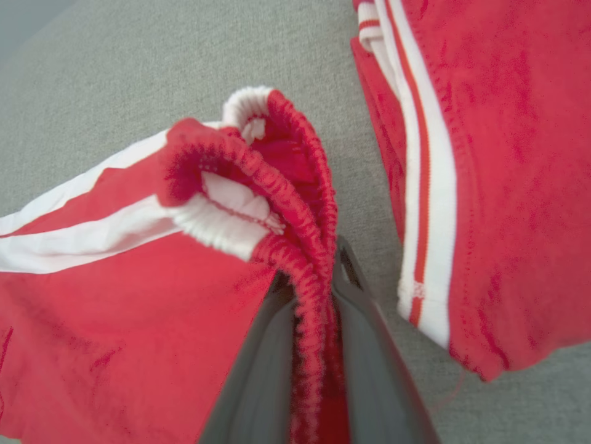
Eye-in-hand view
**Question:** At what distance from the camera does the spot at x=61, y=391 appear?
A: 18.2 centimetres
B: 6.8 centimetres
C: 29.7 centimetres
D: 11.2 centimetres
**Answer:** A

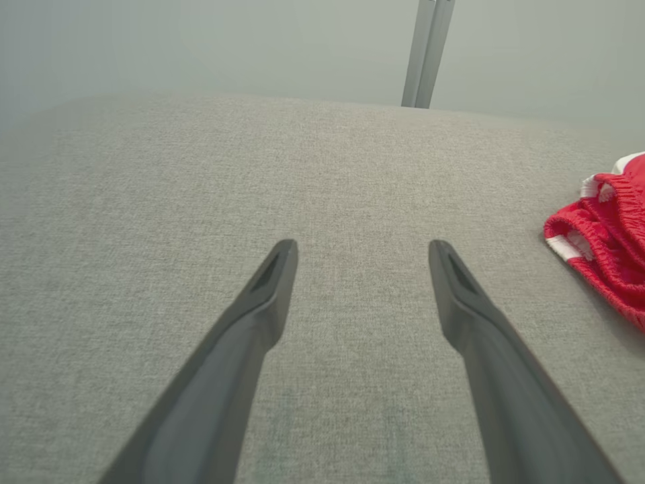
**Question:** At what distance from the camera does the spot at x=68, y=150 appear?
A: 30.3 centimetres
B: 46.9 centimetres
**Answer:** A

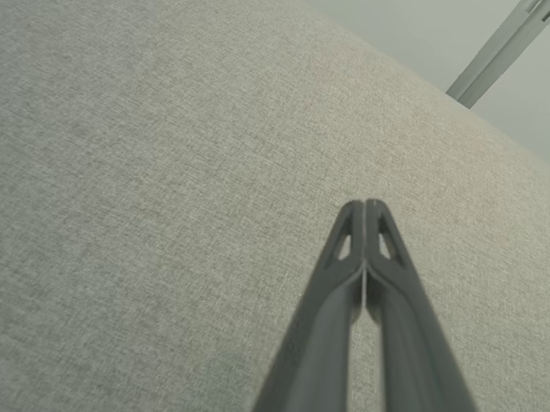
**Question:** At what distance from the camera does the spot at x=41, y=374 appear?
A: 14.3 centimetres
B: 20.1 centimetres
**Answer:** A

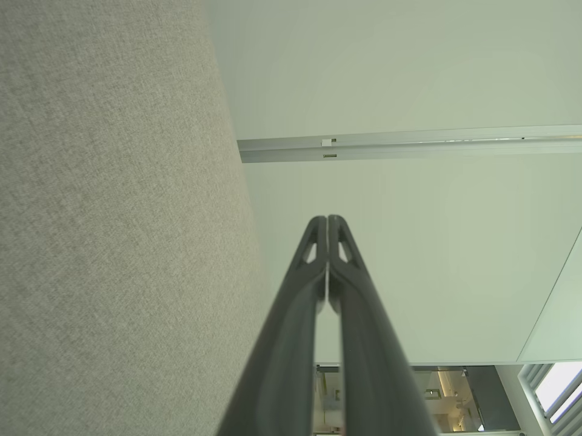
**Question:** At what distance from the camera does the spot at x=130, y=14 appear?
A: 37.6 centimetres
B: 125.7 centimetres
C: 68.8 centimetres
D: 20.6 centimetres
**Answer:** D

